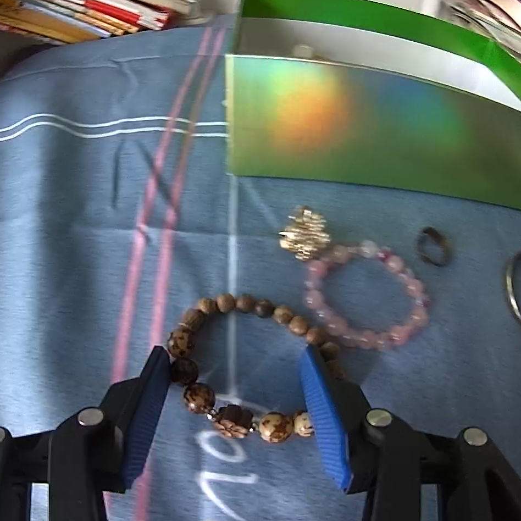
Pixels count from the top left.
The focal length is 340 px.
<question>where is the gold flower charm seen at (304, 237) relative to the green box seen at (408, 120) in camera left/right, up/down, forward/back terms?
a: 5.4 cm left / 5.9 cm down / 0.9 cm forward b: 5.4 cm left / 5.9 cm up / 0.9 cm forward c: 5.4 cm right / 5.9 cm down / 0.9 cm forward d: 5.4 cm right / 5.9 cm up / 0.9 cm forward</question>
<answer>a: 5.4 cm left / 5.9 cm down / 0.9 cm forward</answer>
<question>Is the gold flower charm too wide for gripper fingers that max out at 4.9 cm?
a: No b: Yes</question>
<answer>a: No</answer>
